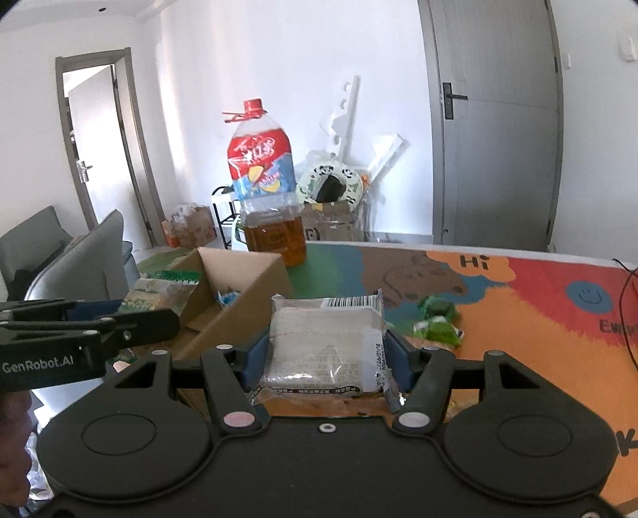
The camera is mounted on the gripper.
Of the pair the spot at x=378, y=141 and the spot at x=308, y=348, the one farther out is the spot at x=378, y=141.
Measured from the camera, the spot at x=473, y=169 is 1.64 metres away.
The scene depth at the spot at x=298, y=248 is 0.53 metres.
In camera coordinates, the spot at x=170, y=259 has a depth of 2.35 metres.
